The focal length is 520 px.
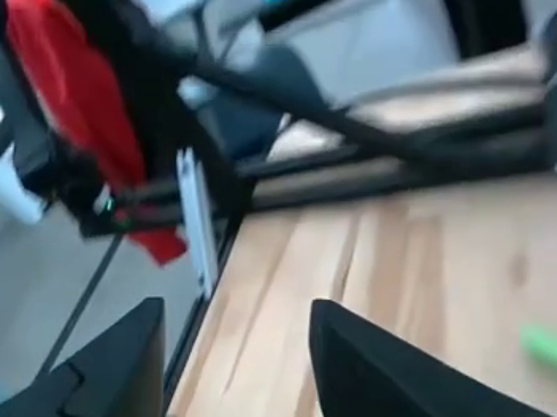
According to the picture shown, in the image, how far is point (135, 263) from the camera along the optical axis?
2.06m

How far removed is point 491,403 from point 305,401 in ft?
1.14

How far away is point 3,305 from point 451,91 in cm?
239.5

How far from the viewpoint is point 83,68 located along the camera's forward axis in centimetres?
104.1

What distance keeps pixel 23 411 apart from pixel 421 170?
45.7 centimetres

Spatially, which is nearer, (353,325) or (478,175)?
(353,325)

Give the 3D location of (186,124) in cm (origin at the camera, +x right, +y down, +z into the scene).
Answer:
(-9.2, -8.3, 50.5)

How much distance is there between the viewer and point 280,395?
40.6 cm

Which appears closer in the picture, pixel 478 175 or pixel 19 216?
pixel 478 175

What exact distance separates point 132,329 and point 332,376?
3.6 centimetres

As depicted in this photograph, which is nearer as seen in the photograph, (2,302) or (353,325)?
(353,325)

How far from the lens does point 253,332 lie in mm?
464

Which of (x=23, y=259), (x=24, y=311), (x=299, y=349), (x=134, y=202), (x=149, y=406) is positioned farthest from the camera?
(x=23, y=259)

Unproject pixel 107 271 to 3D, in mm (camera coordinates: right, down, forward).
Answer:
(-737, 272, 2117)

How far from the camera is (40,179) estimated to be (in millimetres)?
620

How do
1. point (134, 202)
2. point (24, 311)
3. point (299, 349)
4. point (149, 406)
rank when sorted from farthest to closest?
point (24, 311)
point (134, 202)
point (299, 349)
point (149, 406)

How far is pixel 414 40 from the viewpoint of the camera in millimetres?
2182

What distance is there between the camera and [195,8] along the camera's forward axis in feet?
4.95

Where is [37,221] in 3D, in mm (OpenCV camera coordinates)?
(-1408, 70, 2817)

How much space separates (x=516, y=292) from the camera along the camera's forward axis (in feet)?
1.26

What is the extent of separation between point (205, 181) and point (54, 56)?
670 mm

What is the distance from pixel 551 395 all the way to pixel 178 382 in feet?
0.94

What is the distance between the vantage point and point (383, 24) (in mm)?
2402
